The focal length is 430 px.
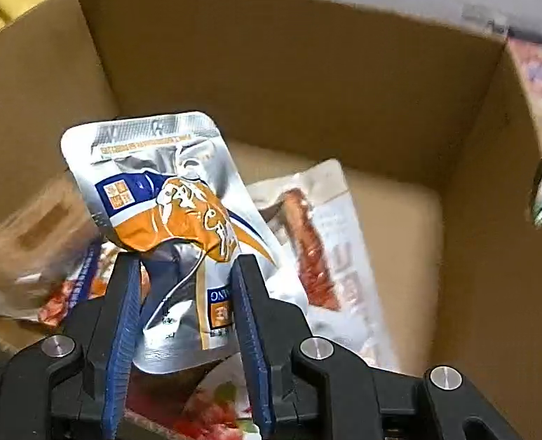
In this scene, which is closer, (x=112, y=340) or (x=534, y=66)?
(x=112, y=340)

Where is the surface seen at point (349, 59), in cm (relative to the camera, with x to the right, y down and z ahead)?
(5.1, -9.6, 25.1)

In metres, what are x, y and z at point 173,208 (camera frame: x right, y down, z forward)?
(-0.028, -0.003, 0.121)

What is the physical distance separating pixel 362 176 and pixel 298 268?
3.96 inches

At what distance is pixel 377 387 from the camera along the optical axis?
0.082m

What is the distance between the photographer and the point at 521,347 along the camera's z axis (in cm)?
12.5

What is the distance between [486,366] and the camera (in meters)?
0.148

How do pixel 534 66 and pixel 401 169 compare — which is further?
pixel 534 66

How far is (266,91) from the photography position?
28.5cm

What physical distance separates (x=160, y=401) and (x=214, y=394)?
30 millimetres

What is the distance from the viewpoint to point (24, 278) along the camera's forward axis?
0.218 meters

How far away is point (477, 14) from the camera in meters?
1.597

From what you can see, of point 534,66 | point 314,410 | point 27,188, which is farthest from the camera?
point 534,66

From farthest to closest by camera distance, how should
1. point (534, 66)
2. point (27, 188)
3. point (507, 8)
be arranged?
1. point (507, 8)
2. point (534, 66)
3. point (27, 188)

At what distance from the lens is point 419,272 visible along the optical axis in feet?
0.844

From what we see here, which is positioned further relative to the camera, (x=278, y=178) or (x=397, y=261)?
(x=278, y=178)

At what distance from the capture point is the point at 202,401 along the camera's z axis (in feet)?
0.592

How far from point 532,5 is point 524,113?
1.879 metres

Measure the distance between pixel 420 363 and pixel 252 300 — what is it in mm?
159

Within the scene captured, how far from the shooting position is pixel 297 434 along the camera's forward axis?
74mm

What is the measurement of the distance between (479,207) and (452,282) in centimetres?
4.3

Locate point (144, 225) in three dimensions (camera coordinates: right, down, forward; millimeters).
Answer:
(-34, 2, 114)

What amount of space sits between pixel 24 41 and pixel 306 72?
18.9cm
